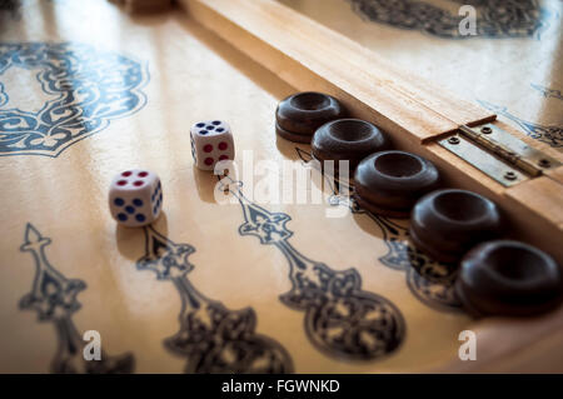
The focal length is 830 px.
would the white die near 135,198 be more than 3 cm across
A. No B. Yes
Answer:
A.
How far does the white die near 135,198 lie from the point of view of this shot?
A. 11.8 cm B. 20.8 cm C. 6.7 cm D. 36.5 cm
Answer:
B.
